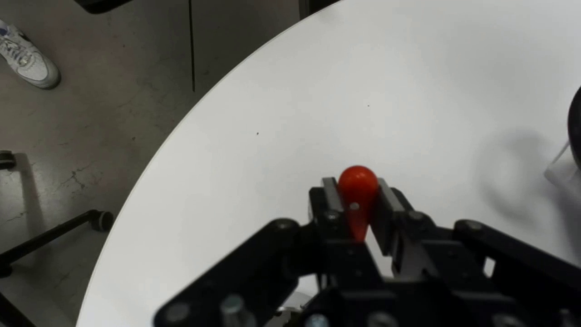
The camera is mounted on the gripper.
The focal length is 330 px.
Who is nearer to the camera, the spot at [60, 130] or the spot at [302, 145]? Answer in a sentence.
For the spot at [60, 130] versus the spot at [302, 145], closer to the camera is the spot at [302, 145].
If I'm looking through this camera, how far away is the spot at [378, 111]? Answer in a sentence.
The picture puts the spot at [378, 111] at a depth of 13.0 inches.
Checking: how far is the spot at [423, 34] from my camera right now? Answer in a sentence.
Looking through the camera, the spot at [423, 34] is about 13.2 inches away.
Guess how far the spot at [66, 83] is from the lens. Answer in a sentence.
The z-distance from the camera to the spot at [66, 83] is 45.5 inches.
